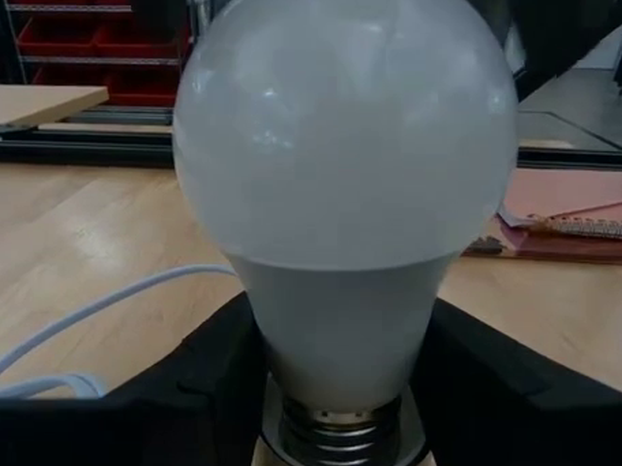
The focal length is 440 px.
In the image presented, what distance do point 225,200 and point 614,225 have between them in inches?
13.22

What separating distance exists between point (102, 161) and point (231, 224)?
18.16 inches

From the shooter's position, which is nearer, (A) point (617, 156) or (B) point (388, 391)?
(B) point (388, 391)

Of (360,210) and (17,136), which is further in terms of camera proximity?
(17,136)

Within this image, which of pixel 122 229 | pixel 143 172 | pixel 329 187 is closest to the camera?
pixel 329 187

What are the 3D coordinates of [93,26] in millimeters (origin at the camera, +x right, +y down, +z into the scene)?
(-1414, -1342, 2802)

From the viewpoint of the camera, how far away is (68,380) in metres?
0.199

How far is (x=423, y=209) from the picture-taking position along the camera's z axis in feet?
0.202

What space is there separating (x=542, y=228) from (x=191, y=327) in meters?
0.249

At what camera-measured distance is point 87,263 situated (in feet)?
0.966

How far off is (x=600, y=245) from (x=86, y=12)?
3247 millimetres

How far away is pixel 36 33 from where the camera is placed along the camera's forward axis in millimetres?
2844

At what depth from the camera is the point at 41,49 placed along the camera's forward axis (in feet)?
9.342

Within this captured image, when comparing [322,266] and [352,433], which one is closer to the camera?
[322,266]

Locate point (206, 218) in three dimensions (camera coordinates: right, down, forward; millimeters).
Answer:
(-16, -2, 69)

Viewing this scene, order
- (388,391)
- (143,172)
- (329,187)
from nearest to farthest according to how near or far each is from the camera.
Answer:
(329,187)
(388,391)
(143,172)

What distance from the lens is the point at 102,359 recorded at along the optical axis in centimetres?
21.6

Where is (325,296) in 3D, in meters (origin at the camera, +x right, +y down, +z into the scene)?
(0.002, 0.010, 0.067)

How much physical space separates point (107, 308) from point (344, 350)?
217mm

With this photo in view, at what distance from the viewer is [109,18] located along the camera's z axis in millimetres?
2768

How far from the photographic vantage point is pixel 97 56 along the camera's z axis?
9.312ft

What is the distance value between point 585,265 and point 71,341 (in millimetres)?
319

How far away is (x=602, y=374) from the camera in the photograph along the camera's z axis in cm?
21.2
